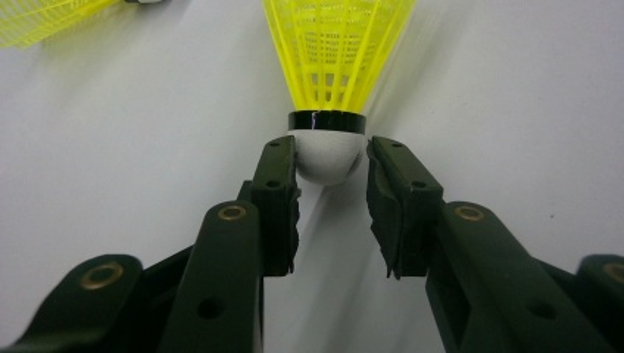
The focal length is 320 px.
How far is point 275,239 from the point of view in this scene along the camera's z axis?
7.8 centimetres

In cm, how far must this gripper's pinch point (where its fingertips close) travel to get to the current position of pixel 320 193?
1.5

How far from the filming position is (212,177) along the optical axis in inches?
5.24

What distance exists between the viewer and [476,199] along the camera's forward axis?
113mm

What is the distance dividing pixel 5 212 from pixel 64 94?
6.2 cm

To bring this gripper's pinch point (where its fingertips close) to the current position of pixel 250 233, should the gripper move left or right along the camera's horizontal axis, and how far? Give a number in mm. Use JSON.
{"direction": "left", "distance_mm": 23}

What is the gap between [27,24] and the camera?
5.54 inches

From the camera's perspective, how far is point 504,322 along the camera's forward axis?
0.158 feet

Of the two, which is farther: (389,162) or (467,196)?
(467,196)

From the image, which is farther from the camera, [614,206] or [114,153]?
[114,153]

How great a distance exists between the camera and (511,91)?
119 mm

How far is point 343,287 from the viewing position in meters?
0.114

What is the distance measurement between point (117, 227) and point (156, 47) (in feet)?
0.284

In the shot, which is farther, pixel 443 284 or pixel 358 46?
pixel 358 46

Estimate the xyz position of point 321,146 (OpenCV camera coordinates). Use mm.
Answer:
(3, -9, 96)

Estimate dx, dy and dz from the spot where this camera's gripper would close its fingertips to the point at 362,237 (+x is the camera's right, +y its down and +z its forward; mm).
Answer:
(9, 20, 5)

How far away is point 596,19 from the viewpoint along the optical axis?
0.119 meters

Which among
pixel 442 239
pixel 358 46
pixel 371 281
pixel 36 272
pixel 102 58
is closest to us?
pixel 442 239

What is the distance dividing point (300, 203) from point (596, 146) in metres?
0.106

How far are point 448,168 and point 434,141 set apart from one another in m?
0.011

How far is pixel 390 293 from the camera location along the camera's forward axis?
111mm

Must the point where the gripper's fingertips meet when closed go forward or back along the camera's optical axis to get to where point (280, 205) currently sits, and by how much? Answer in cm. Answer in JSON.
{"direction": "back", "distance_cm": 3.7}

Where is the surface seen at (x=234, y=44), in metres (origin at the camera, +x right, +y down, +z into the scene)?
(-0.035, -0.061, 0.146)

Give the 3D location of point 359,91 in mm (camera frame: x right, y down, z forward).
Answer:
(14, -26, 97)

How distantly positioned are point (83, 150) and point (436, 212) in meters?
0.156

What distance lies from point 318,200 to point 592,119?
101 millimetres

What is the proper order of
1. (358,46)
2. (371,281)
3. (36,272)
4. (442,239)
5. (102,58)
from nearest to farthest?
(442,239) < (358,46) < (371,281) < (36,272) < (102,58)
